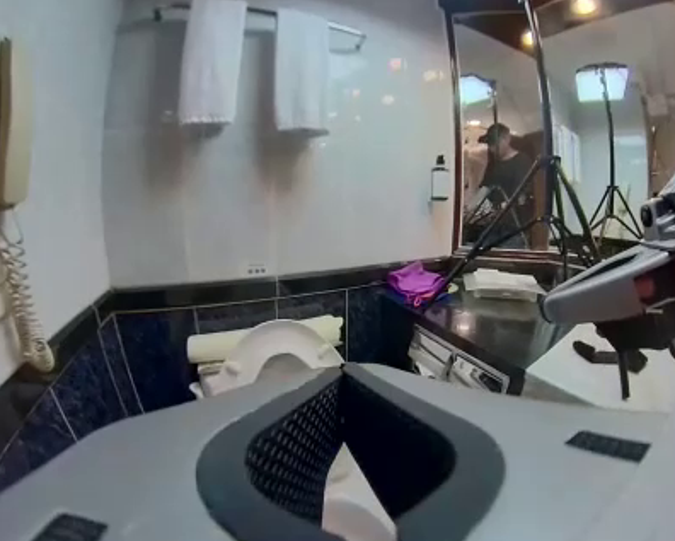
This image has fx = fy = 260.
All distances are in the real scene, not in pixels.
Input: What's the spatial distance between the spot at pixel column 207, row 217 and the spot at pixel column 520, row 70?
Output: Around 144.3 cm, point to point.
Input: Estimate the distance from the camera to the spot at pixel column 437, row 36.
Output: The depth is 74.7 cm.
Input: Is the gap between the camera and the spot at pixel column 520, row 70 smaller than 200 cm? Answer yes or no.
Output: yes
